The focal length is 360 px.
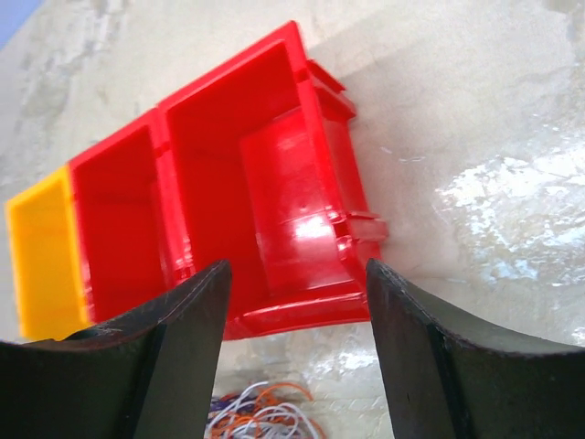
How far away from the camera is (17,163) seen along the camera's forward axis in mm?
527

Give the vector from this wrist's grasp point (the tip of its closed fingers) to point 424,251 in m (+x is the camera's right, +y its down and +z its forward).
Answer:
(0.085, -0.001, 0.091)

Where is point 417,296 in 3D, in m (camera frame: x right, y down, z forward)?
(0.033, 0.020, 0.100)

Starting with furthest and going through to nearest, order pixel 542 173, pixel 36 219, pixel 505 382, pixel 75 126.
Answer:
pixel 75 126 → pixel 36 219 → pixel 542 173 → pixel 505 382

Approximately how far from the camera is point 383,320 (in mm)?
117

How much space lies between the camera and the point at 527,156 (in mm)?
212

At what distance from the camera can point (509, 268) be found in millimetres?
216

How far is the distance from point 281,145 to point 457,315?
0.23m

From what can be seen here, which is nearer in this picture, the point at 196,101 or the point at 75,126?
the point at 196,101

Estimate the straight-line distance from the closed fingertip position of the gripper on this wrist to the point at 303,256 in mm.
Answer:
134

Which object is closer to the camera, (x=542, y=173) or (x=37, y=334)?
(x=542, y=173)

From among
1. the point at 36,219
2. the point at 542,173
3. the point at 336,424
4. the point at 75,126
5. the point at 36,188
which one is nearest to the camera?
the point at 542,173

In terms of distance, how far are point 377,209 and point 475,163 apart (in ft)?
0.23

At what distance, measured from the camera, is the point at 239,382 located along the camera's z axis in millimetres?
317

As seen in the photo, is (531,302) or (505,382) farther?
(531,302)

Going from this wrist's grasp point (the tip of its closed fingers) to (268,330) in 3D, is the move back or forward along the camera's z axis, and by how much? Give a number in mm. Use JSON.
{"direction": "forward", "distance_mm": 111}

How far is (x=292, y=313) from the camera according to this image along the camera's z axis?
244mm

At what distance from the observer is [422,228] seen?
24.2 cm

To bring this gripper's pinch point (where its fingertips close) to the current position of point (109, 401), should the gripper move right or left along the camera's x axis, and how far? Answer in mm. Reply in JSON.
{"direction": "left", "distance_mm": 30}

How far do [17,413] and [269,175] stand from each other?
0.27 meters

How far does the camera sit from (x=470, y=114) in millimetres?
228

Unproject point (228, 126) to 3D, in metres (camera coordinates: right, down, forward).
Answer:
(-0.058, -0.080, 0.292)

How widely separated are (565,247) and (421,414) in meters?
0.17

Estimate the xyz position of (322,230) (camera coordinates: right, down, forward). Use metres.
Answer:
(0.017, 0.004, 0.276)

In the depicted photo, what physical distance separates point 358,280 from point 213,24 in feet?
0.94

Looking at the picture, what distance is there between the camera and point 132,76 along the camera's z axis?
0.40 meters

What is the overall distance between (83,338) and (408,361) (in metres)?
0.07
